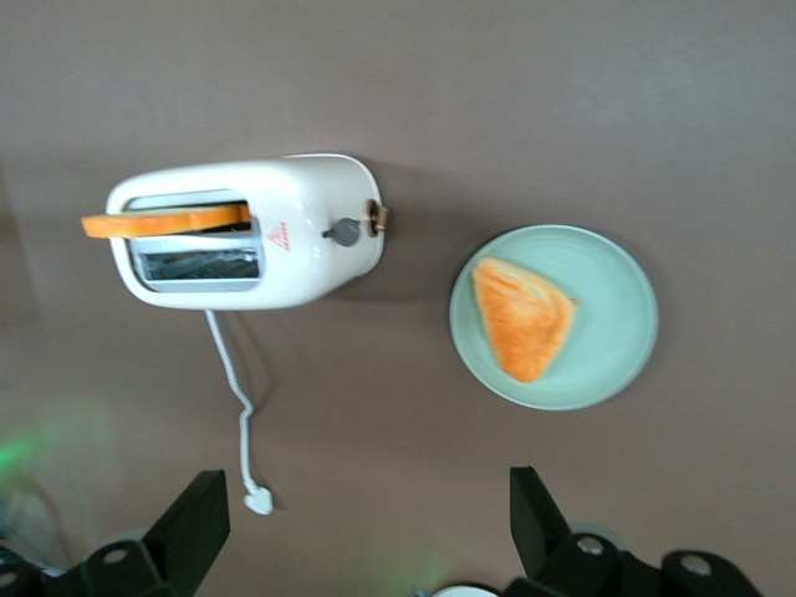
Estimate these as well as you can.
1. The cream-white toaster near x=250, y=229: how far above or below the gripper axis, as the wrist camera sees it?
A: 8.0 centimetres down B: 8.0 centimetres up
B: 8.0 centimetres up
2. By how much, and which way, is the cream-white toaster near x=250, y=229 off to the side of the gripper?
A: 12.5 centimetres to the left B: 12.5 centimetres to the right
A: 12.5 centimetres to the left
3. The green plate near x=622, y=337 — depth?
A: 279.0 centimetres B: 86.3 centimetres C: 155.1 centimetres D: 48.0 centimetres
D: 48.0 centimetres
